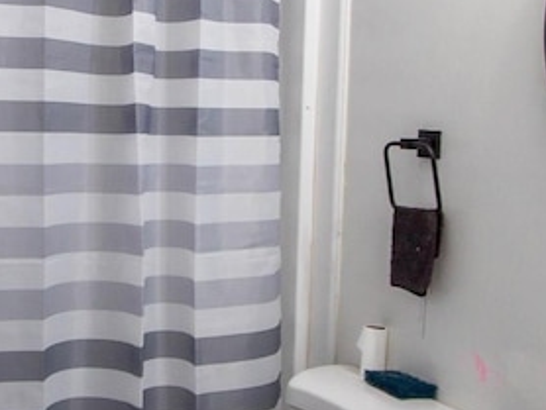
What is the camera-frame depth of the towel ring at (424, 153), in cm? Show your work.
Opposite edges: (421, 129), (421, 207)
Real span across the view ≈ 15.8 cm
Span in pixels = 207 - 129 = 78 px
Focal length ≈ 830 px
Distance = focal length · real span / span in pixels = 830 · 15.8 / 78 = 168.1 cm
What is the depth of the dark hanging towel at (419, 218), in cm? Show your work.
Opposite edges: (419, 130), (423, 297)
Real span across the view ≈ 33.5 cm
Span in pixels = √((423 - 419)² + (297 - 130)²) = 167 px
Distance = focal length · real span / span in pixels = 830 · 33.5 / 167 = 166.5 cm
